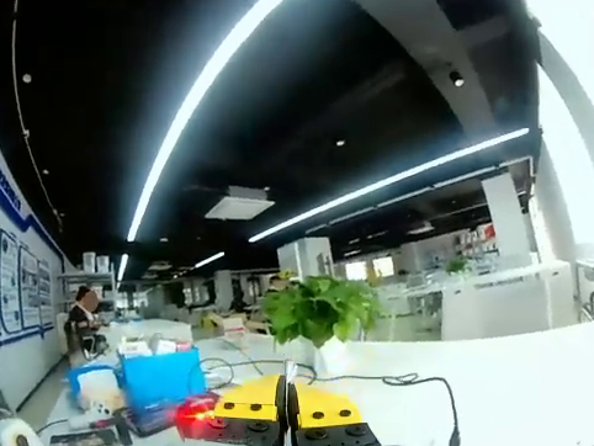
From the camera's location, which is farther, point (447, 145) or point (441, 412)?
point (447, 145)

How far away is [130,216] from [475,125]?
5526mm

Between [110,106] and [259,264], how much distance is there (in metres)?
4.482

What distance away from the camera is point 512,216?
3.688m

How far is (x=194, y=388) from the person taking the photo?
54.6 cm

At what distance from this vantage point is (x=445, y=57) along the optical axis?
1.737m

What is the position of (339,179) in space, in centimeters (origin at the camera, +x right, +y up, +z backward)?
(64.6, 67.6, -393.7)

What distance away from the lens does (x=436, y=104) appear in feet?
7.844

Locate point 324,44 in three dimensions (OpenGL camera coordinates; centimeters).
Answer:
(21.8, 147.4, -177.4)

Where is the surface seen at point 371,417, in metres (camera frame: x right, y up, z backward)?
(0.143, -0.363, -0.379)

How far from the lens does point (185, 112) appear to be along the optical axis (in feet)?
6.382

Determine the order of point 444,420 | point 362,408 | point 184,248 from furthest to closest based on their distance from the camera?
point 184,248 → point 362,408 → point 444,420

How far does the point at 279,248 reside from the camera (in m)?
5.846

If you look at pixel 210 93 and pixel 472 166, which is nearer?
pixel 210 93

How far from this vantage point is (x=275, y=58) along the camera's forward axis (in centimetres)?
187.9

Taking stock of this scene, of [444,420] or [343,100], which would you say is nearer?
[444,420]

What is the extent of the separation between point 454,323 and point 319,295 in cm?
55.9

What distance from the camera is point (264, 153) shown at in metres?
3.200

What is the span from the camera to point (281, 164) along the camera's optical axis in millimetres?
3474

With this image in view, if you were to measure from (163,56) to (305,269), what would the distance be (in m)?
4.522

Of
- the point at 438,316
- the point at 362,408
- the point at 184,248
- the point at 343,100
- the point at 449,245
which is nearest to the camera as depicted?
the point at 362,408

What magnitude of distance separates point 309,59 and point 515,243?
4.568 metres

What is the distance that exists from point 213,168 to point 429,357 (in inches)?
130.21
